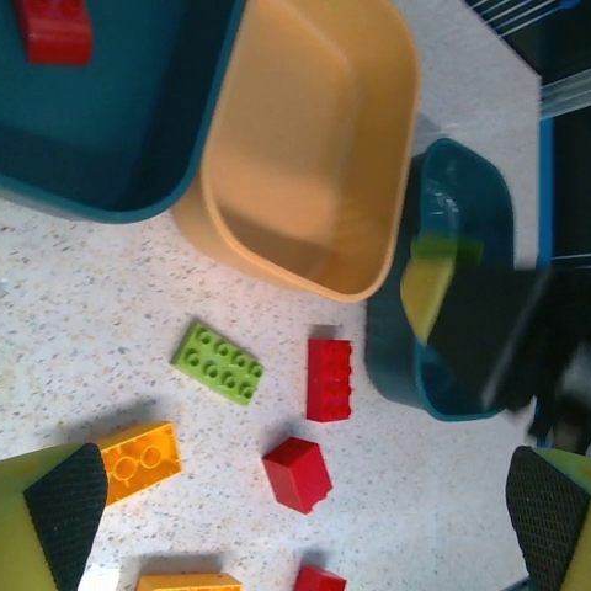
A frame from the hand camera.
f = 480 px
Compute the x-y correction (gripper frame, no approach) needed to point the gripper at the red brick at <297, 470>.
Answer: left by 0.6 cm, down by 18.6 cm
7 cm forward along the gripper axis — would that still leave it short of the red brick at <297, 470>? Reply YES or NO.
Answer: YES
